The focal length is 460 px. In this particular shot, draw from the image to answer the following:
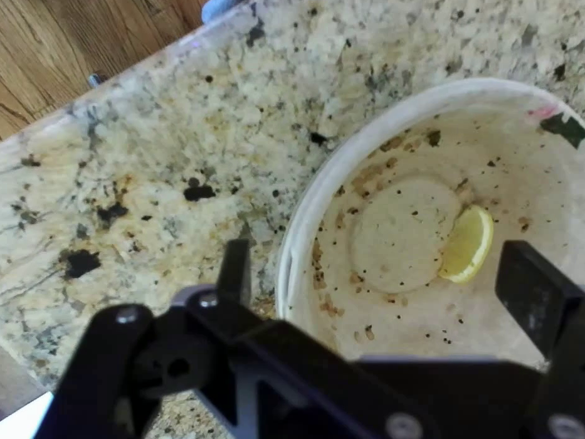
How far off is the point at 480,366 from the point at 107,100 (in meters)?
0.218

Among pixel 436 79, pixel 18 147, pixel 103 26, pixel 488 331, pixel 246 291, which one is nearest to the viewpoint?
pixel 246 291

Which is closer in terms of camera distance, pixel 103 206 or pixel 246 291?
pixel 246 291

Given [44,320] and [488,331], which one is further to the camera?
[488,331]

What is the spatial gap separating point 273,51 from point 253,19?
0.019m

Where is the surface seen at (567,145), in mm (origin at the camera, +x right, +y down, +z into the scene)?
(152, -41, 255)

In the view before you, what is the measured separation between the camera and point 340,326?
0.998 feet

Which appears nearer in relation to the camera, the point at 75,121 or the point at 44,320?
the point at 75,121

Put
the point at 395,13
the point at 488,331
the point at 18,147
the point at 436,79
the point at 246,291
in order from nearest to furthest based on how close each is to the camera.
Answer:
the point at 246,291, the point at 18,147, the point at 395,13, the point at 436,79, the point at 488,331

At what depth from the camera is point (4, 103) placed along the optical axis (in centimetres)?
103.5

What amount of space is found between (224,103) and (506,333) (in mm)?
244

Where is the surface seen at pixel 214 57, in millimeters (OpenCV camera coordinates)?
(-41, -86, 244)

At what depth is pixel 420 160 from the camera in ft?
0.959

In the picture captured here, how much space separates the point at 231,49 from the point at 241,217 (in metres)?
0.096

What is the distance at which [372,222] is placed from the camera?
30.2 centimetres

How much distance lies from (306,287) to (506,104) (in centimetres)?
14.2

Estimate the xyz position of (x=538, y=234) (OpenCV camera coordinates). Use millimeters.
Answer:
(163, 10, 307)

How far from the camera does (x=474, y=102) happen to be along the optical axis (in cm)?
22.7

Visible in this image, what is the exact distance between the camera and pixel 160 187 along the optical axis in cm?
26.0

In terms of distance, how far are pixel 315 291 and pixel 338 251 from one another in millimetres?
34

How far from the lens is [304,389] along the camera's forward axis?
80 mm

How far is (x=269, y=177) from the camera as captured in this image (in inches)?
10.84

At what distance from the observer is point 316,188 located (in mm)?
223
